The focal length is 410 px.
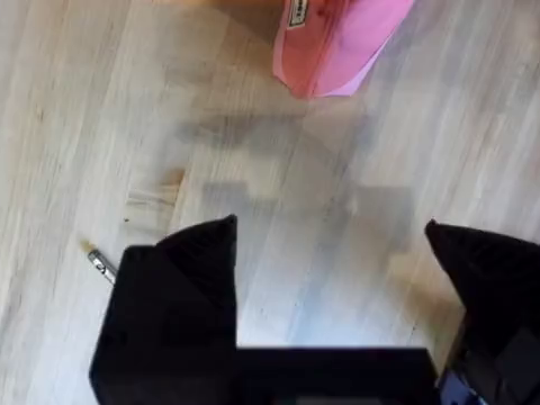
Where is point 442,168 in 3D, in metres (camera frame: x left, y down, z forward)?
(-0.155, -0.031, 0.383)

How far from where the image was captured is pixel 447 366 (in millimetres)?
401

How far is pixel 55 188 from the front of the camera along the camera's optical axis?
38.3 centimetres

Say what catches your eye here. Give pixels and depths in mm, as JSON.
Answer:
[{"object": "pen", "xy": [101, 267], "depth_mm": 387}]

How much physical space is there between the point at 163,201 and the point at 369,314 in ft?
0.730

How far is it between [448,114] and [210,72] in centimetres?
21.7

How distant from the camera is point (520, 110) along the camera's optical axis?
38.0 cm

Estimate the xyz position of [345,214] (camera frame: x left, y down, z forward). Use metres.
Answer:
(-0.070, 0.011, 0.387)

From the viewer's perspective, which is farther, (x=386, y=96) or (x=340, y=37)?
(x=386, y=96)

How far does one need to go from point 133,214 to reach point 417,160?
269 millimetres

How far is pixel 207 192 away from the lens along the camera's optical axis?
15.13 inches

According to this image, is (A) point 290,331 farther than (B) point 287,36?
Yes

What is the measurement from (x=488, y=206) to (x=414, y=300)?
0.356 feet

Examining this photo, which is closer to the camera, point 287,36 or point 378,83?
point 287,36

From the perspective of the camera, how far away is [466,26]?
374mm

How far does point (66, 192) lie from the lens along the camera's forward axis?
383mm

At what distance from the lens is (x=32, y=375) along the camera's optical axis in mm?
399

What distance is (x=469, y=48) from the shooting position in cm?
37.5
